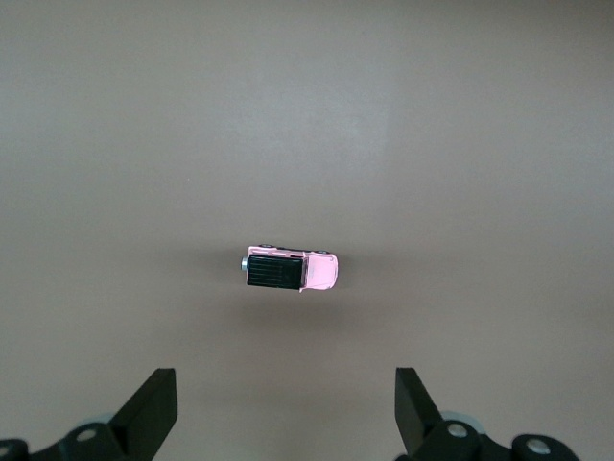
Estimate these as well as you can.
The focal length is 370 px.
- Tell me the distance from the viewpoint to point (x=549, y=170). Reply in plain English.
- Point (x=549, y=170) appears at a camera distance of 0.527 m.
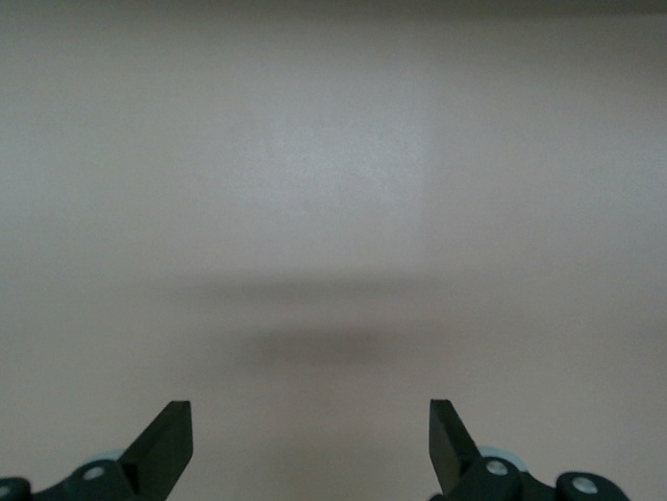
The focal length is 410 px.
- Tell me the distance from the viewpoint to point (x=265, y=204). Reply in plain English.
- Point (x=265, y=204) appears at a camera distance of 0.508 m.
